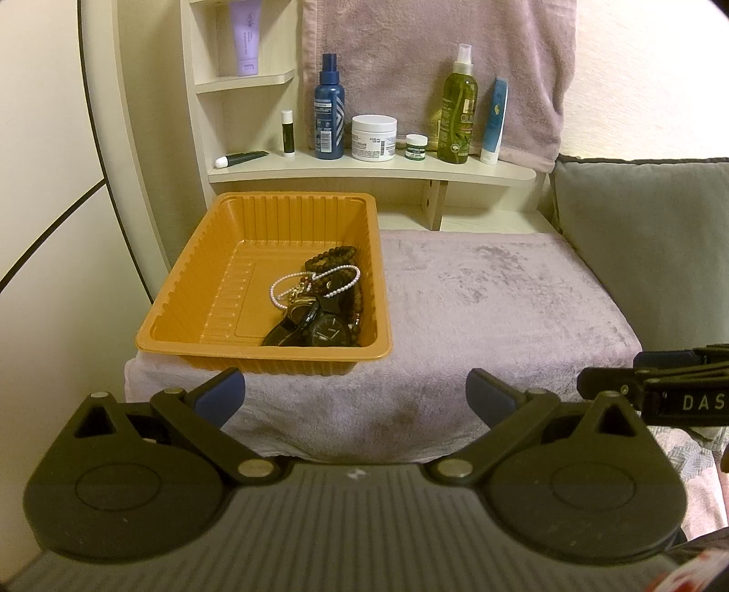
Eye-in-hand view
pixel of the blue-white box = not visible
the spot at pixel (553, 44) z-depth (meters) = 0.368
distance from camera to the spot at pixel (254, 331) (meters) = 0.339
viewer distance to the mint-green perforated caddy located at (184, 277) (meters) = not in frame
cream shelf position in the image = (373, 171)
